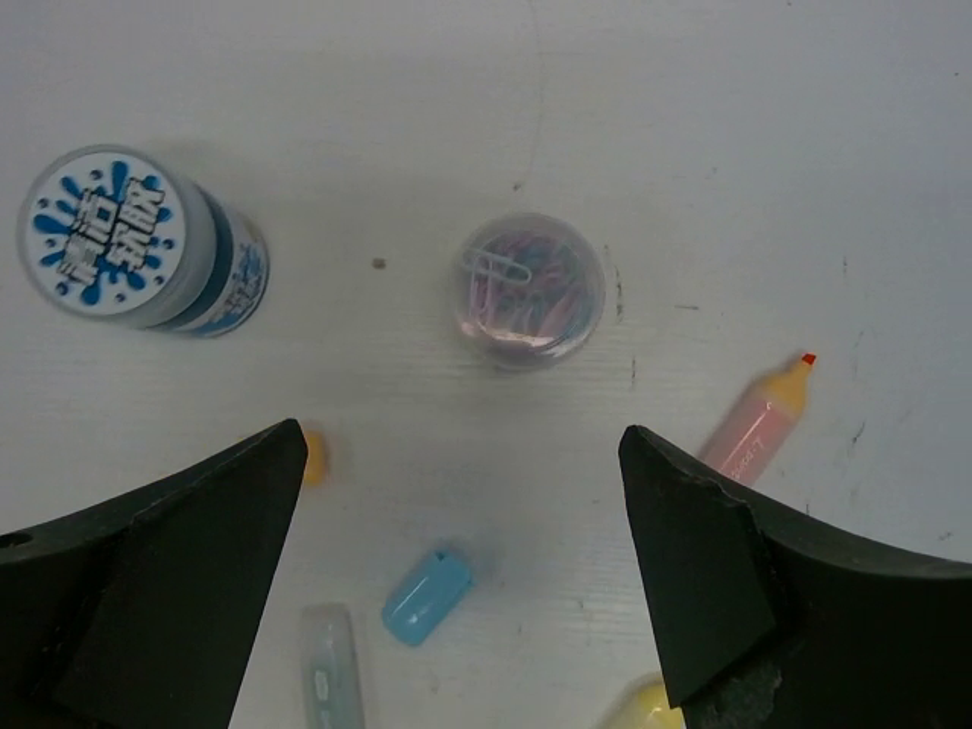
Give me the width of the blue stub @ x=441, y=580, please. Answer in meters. 0.023 meters.
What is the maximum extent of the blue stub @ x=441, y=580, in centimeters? 4.5 centimeters.
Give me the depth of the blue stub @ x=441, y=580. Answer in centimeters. 25.8 centimeters.
